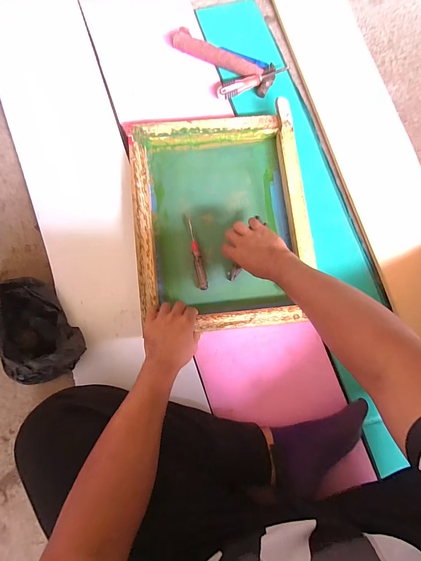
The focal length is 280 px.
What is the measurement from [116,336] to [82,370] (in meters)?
0.09

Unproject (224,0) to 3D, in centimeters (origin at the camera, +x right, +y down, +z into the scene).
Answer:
(3.5, -72.5, 73.6)

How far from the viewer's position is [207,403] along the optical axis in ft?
1.89

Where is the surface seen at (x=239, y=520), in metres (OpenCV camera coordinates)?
(0.048, 0.393, 0.466)

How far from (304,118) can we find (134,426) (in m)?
0.74

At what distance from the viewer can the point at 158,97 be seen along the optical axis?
27.19 inches

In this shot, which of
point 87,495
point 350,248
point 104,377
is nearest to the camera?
point 87,495

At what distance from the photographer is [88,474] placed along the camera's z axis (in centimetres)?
34.9

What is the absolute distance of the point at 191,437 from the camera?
518 millimetres

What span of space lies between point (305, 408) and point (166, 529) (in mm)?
316

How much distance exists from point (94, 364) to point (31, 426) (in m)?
0.16

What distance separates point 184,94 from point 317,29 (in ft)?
1.28

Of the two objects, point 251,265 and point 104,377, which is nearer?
point 251,265

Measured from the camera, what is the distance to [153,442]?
0.40 metres

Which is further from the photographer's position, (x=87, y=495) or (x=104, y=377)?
(x=104, y=377)

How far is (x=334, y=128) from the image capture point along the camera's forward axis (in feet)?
2.45

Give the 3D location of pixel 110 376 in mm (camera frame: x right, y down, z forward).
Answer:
(-203, 196, 578)

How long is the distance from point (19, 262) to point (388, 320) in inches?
27.42

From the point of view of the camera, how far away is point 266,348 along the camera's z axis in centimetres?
59.8

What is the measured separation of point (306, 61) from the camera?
0.74m

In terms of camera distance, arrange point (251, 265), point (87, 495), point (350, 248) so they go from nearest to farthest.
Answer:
1. point (87, 495)
2. point (251, 265)
3. point (350, 248)

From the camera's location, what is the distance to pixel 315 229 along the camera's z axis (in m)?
0.65
